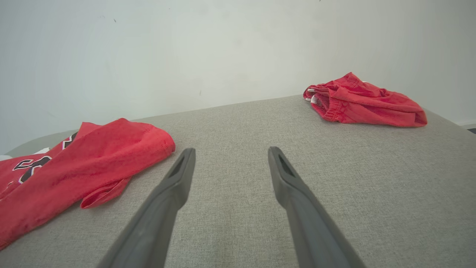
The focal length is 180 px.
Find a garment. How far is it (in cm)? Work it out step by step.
Pixel: (347, 101)
Opposite edges: (364, 122), (366, 82)
Span in the image = √((366 − 364)² + (122 − 82)²) = 40 px
True span ≈ 6.5 cm
Depth = focal length × true span ÷ span in the image = 180 × 6.5 ÷ 40 = 29.2 cm
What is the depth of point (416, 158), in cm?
22.0
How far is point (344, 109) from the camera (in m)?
0.28
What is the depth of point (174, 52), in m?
0.54
